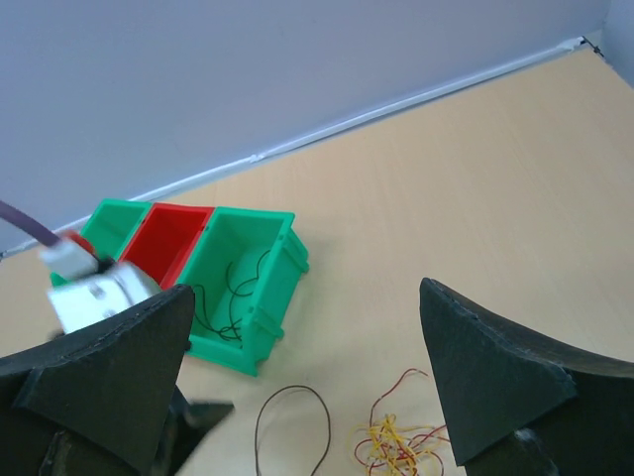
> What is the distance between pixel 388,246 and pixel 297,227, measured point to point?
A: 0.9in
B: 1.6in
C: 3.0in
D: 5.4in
D
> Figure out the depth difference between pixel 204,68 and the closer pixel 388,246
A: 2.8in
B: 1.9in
A
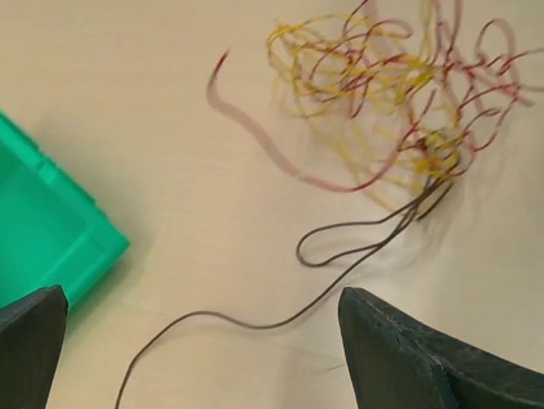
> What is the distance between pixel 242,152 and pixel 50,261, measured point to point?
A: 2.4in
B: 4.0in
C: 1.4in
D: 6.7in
D
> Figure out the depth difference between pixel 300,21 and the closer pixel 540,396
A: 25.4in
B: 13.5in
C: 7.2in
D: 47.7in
B
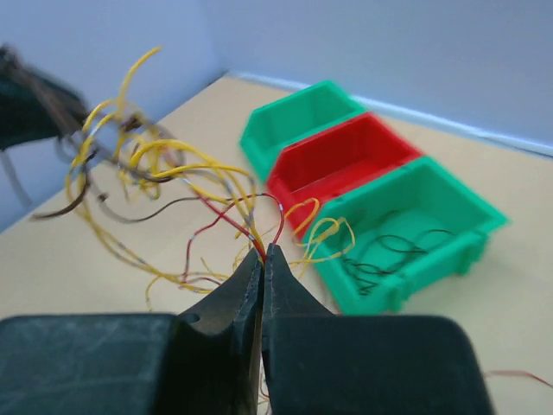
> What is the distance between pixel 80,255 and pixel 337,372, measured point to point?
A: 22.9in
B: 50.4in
A
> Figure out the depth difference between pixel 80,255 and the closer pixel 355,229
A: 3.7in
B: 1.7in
A
